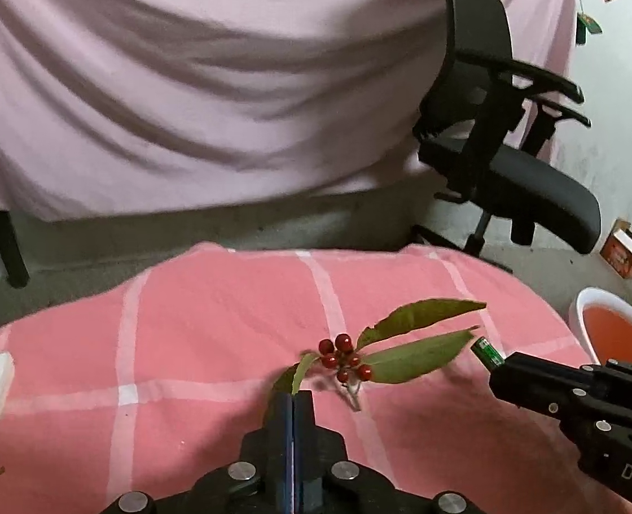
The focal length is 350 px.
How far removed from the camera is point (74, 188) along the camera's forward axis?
669mm

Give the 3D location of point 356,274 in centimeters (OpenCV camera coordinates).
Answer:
(2.5, 1.0, 20.9)

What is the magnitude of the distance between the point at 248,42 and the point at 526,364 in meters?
0.785

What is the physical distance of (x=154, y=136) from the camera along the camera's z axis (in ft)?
2.347

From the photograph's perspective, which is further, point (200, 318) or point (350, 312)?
point (350, 312)

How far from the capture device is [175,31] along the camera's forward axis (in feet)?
1.937

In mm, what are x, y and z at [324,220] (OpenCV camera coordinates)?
(29, -119, 1110)

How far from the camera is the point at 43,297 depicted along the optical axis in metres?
0.797

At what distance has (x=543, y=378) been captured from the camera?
12.5 centimetres

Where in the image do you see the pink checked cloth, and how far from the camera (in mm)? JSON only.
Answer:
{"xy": [201, 339], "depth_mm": 152}

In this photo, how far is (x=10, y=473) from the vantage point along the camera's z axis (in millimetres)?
79

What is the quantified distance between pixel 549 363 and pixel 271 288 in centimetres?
15.4

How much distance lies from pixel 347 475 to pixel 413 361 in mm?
94

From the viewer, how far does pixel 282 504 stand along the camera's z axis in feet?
0.207

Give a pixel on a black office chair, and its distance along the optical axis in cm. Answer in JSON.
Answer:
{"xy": [510, 159], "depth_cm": 70.0}

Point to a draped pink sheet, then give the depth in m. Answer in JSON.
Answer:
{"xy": [201, 74], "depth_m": 0.677}

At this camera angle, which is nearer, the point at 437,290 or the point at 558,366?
the point at 558,366

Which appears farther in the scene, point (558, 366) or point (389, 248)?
point (389, 248)

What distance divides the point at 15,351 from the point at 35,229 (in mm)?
928

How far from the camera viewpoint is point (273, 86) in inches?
29.77
